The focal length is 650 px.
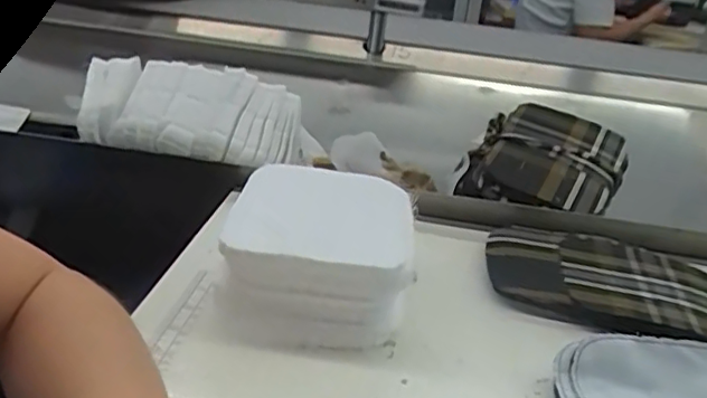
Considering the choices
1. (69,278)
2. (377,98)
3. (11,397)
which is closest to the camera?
(11,397)

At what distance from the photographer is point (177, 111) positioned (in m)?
0.662

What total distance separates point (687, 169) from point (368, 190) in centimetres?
76.5

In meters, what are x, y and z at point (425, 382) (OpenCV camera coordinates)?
(0.045, 0.114, 0.400)

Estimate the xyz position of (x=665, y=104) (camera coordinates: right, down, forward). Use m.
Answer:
(0.507, -0.154, 1.052)

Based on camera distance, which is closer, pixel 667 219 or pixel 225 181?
pixel 225 181

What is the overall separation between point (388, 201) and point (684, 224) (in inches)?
33.88

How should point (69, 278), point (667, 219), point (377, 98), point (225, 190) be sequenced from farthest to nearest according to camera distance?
1. point (667, 219)
2. point (377, 98)
3. point (225, 190)
4. point (69, 278)

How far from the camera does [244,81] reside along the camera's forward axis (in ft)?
2.356

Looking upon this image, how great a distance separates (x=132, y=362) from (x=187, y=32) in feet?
2.871

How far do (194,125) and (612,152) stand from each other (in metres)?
0.449

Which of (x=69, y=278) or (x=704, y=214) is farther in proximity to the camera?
(x=704, y=214)

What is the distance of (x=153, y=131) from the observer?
25.38 inches

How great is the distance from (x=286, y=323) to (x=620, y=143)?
467 mm

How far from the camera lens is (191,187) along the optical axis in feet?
2.100

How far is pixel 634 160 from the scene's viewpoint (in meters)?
1.096

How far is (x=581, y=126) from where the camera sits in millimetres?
739

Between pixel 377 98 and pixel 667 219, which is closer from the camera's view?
pixel 377 98

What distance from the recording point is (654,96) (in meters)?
1.043

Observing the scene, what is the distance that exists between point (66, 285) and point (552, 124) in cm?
56.3

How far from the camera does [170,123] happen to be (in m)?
0.647

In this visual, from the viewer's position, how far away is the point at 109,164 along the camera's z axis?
2.141 ft

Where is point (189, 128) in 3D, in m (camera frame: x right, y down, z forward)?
(-0.165, -0.071, 0.649)
